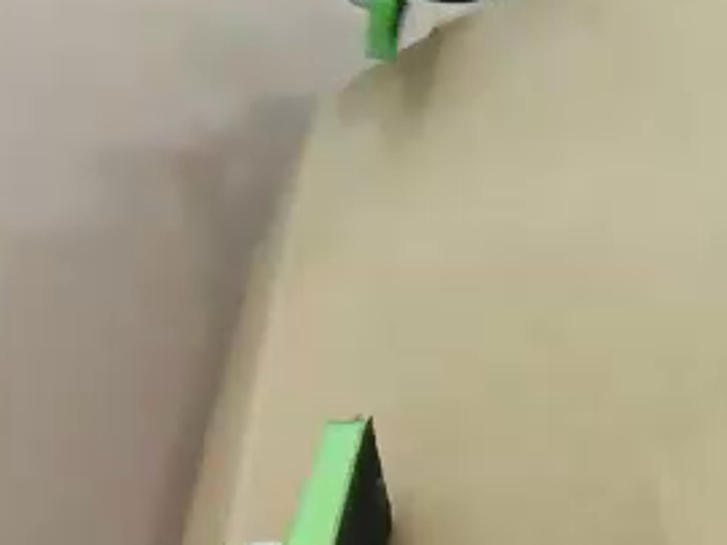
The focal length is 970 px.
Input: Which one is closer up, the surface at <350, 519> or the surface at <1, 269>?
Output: the surface at <350, 519>
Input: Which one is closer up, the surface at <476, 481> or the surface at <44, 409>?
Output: the surface at <476, 481>
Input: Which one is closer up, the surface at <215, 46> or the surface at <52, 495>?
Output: the surface at <52, 495>
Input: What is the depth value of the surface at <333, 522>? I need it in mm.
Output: 127 mm
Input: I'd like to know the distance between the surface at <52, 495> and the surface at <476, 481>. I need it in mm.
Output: 158 mm
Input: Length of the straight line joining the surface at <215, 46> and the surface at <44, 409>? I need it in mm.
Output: 264 mm
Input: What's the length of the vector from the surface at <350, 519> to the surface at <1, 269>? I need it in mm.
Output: 233 mm
